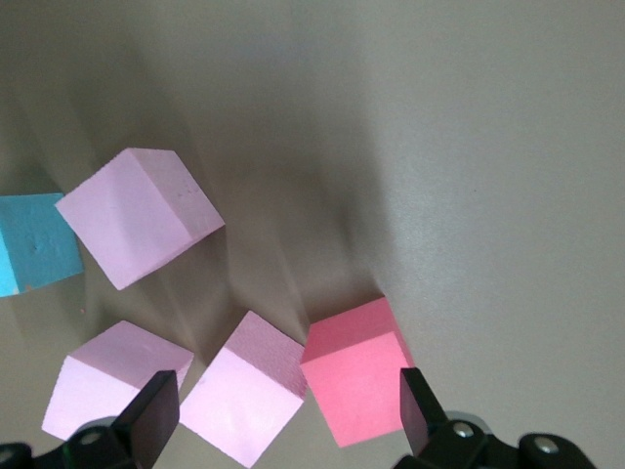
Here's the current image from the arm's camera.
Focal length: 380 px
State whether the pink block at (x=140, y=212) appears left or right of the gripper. left
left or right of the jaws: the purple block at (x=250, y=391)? left
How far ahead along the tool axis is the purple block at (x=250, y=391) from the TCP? 5.9 centimetres
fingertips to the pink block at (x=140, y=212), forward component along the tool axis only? 6.3 centimetres
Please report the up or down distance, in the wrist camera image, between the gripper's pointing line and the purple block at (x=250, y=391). 4.1 centimetres down
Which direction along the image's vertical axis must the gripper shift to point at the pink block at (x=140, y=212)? up
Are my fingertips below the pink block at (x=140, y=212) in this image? yes
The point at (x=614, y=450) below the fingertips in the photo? yes
